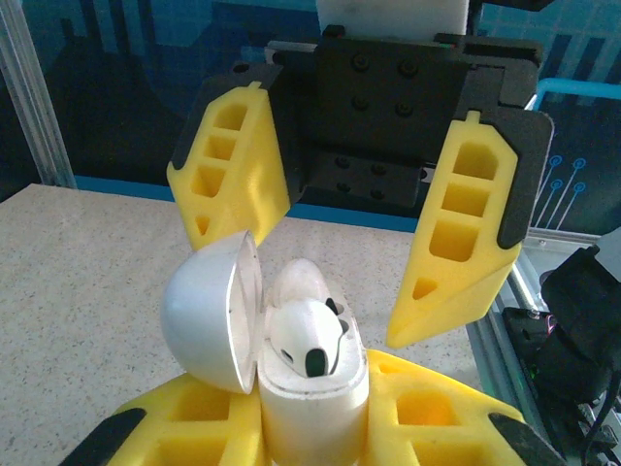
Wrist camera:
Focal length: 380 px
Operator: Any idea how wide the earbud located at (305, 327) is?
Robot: 13 mm
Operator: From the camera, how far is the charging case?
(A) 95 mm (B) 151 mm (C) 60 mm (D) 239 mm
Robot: C
